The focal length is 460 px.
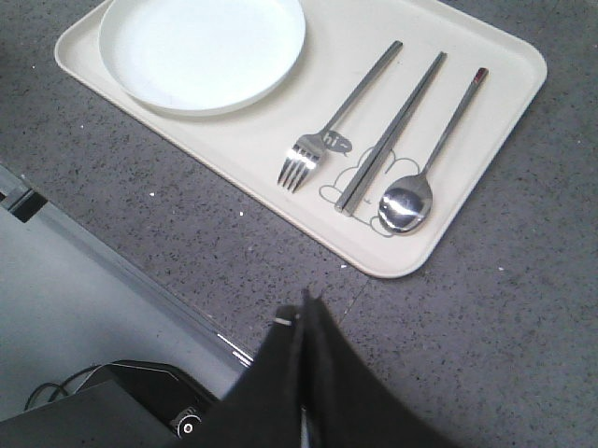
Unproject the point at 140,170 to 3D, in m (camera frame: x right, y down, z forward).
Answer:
(-0.126, -0.035, 0.374)

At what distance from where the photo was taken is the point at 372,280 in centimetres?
33.1

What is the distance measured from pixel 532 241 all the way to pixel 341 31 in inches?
9.90

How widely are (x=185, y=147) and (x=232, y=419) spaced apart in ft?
1.085

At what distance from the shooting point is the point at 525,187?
364 millimetres

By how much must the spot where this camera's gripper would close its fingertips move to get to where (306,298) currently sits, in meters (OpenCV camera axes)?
(0.004, 0.025, 0.190)

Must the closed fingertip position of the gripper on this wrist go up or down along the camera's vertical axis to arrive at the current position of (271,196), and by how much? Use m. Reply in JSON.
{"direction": "up", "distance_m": 0.045}

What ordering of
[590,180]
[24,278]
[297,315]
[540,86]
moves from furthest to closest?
[24,278]
[540,86]
[590,180]
[297,315]

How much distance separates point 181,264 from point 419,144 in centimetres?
21.3

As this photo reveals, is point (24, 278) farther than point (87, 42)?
Yes

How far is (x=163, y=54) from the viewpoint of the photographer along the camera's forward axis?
1.390ft

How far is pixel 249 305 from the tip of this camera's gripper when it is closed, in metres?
0.214

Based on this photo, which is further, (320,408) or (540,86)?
(540,86)

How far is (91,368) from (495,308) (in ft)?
3.332

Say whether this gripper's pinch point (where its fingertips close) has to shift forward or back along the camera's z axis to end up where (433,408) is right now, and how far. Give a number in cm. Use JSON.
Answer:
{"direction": "forward", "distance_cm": 17.8}

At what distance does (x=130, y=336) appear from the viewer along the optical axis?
1.117m

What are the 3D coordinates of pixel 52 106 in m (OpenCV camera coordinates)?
(-0.210, -0.092, 0.401)

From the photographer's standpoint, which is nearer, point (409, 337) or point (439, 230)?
point (409, 337)

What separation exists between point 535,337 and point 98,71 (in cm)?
41.3

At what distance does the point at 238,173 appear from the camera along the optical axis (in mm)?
370

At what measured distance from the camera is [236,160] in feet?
1.232

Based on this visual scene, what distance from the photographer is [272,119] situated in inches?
15.47

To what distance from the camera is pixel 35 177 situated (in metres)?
0.371

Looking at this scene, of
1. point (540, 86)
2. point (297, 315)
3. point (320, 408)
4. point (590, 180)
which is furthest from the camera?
point (540, 86)

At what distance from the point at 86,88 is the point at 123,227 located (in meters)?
0.146

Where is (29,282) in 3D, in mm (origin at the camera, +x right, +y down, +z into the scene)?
(-678, 176, 1179)

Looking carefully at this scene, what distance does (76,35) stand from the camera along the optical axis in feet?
1.414
